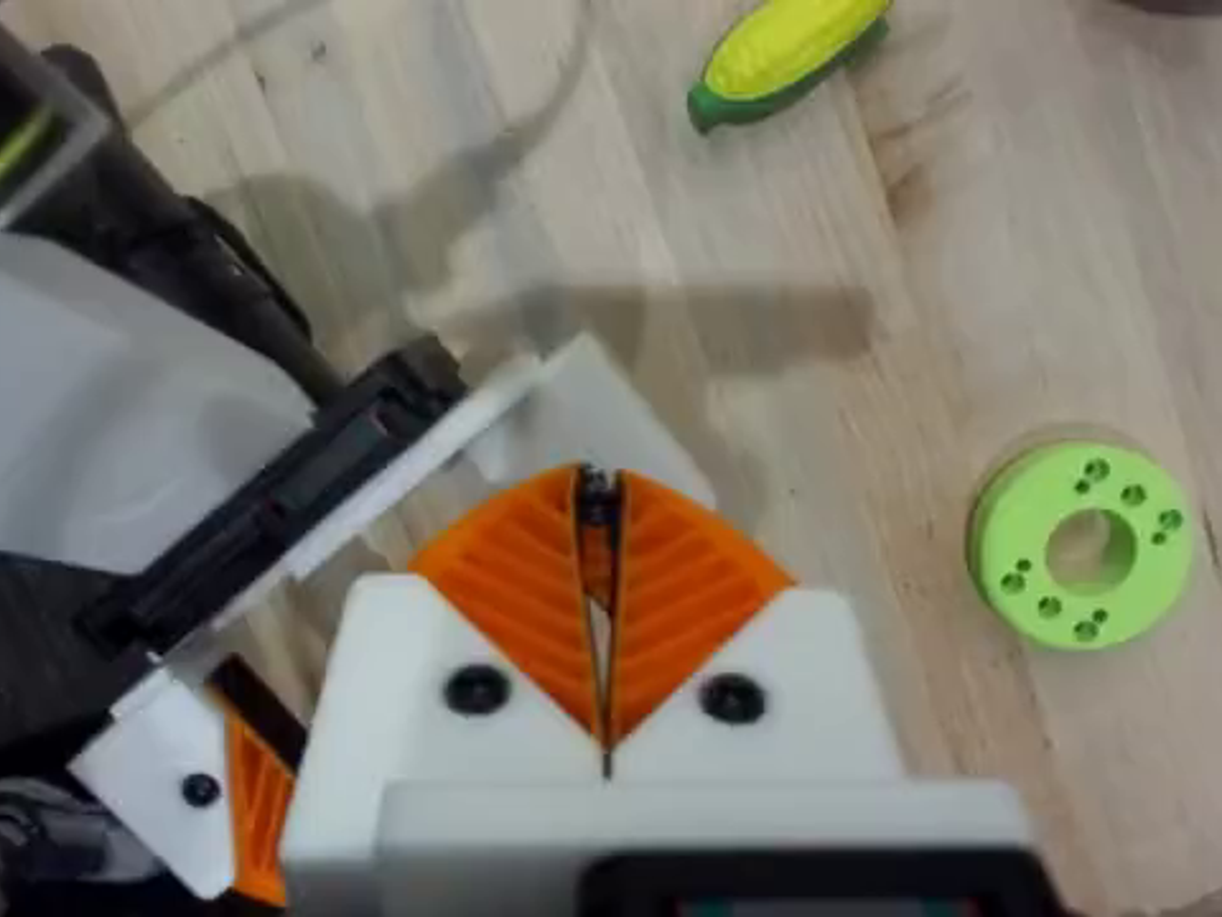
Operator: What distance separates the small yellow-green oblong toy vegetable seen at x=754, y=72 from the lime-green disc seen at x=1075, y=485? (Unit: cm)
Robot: approx 21.2cm
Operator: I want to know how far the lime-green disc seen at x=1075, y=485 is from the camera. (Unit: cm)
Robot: Roughly 38.4cm.
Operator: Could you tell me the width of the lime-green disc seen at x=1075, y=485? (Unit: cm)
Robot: The lime-green disc seen at x=1075, y=485: about 9.0cm.
